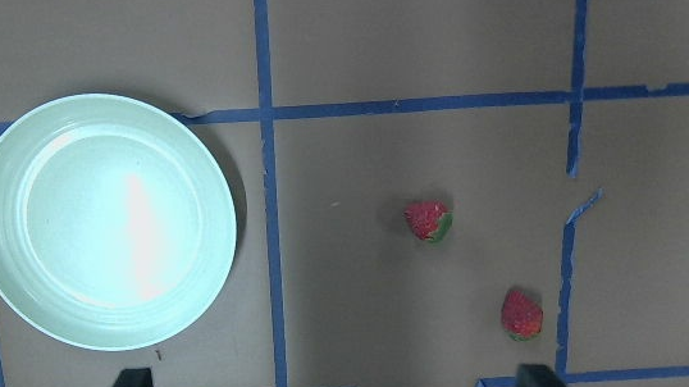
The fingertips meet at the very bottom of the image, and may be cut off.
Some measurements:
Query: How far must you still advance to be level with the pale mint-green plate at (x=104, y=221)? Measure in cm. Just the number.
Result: 31.1
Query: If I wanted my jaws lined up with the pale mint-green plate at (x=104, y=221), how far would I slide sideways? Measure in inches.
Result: left: 6.5
